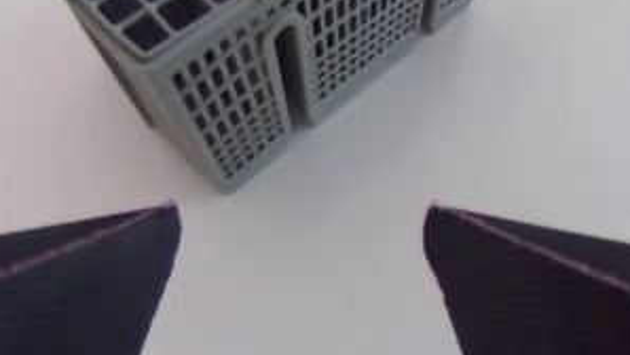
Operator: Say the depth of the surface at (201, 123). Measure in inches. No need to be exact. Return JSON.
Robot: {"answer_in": 8}
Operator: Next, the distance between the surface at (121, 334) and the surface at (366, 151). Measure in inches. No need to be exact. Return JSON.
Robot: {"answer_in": 8}
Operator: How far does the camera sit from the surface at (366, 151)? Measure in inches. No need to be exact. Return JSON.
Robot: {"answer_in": 10}
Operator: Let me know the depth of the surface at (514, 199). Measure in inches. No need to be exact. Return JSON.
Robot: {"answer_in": 10}
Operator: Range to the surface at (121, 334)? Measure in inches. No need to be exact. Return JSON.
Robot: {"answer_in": 3}
